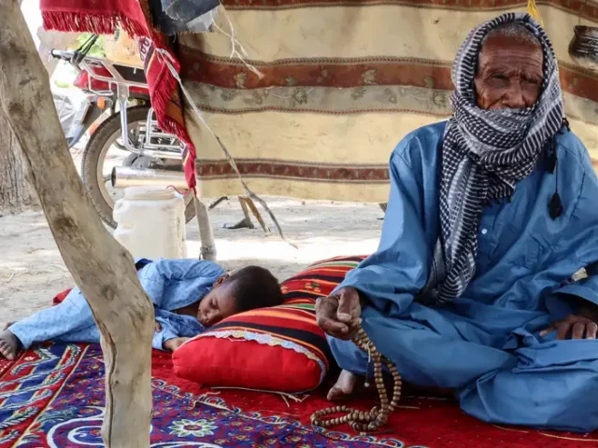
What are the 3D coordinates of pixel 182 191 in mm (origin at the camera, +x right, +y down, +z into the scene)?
(-811, -225, 5561)

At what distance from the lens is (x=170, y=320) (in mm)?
3119

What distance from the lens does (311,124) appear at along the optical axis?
388 centimetres

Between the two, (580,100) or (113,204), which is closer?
(580,100)

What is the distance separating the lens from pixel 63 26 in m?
3.22

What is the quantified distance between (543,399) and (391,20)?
2.16 meters

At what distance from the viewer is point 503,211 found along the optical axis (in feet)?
7.90

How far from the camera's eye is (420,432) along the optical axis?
2.22 m

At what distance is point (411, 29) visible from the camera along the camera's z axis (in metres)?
3.80

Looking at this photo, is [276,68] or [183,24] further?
[276,68]

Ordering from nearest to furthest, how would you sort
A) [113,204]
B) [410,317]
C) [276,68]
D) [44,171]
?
[44,171]
[410,317]
[276,68]
[113,204]

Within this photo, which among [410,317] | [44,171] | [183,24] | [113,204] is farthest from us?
[113,204]

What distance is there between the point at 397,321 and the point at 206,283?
1.15m

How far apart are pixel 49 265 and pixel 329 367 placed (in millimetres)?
2777

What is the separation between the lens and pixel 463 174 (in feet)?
7.80

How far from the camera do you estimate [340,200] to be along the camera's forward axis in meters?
3.98

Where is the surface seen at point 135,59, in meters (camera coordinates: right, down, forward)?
(-1.09, -1.11, 5.36)

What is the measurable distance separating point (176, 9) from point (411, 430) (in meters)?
1.49

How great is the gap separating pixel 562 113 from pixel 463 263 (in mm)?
558

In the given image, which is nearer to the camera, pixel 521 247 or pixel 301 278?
pixel 521 247

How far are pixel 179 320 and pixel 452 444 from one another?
1.35 meters

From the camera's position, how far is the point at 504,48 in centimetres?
236

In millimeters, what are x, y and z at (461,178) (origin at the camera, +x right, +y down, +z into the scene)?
(485, -135, 2373)
